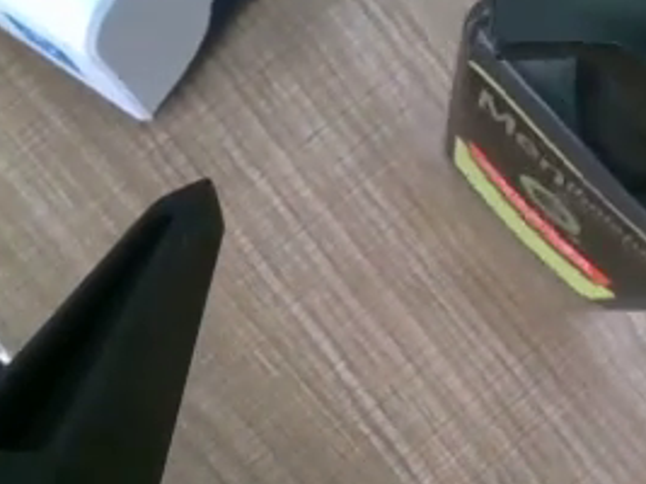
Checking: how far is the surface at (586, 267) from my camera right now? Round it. The surface at (586, 267) sits about 17 cm away.
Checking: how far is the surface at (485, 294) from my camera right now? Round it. The surface at (485, 294) sits about 21 cm away.
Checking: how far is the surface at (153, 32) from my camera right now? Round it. The surface at (153, 32) sits about 19 cm away.
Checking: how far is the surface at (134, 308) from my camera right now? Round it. The surface at (134, 308) sits about 10 cm away.
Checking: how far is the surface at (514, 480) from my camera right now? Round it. The surface at (514, 480) sits about 21 cm away.
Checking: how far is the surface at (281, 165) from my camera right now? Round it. The surface at (281, 165) sits about 22 cm away.
